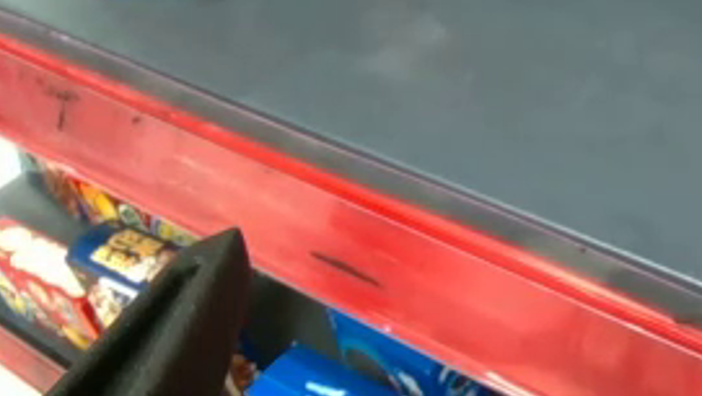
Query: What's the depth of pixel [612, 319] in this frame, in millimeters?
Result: 199
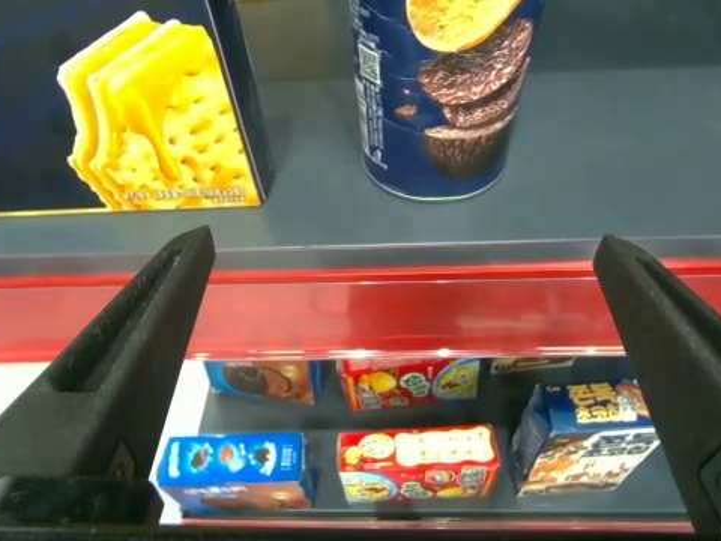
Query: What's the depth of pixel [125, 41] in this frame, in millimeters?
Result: 162
